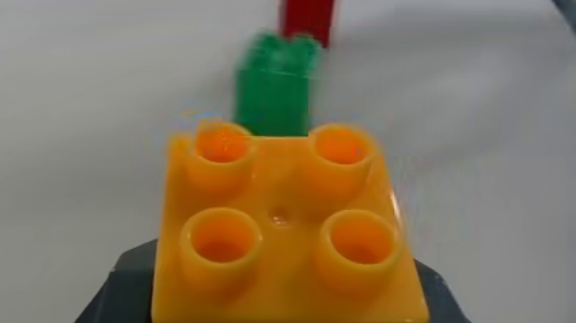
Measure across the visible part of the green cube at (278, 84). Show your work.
Actual size: about 3.1 cm
Edges: (237, 79), (309, 89)
Size in the image = sqrt((309 - 237)^2 + (89 - 79)^2) = 73 px
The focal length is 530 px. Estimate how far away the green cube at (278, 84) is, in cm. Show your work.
Depth = focal length * actual size / size in the image = 530 * 3.1 / 73 = 22.5 cm
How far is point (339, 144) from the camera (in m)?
0.08
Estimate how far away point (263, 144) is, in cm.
8.1
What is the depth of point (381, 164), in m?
0.08
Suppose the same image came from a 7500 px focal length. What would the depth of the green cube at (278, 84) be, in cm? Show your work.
Depth = focal length * actual size / size in the image = 7500 * 3.1 / 73 = 318.5 cm
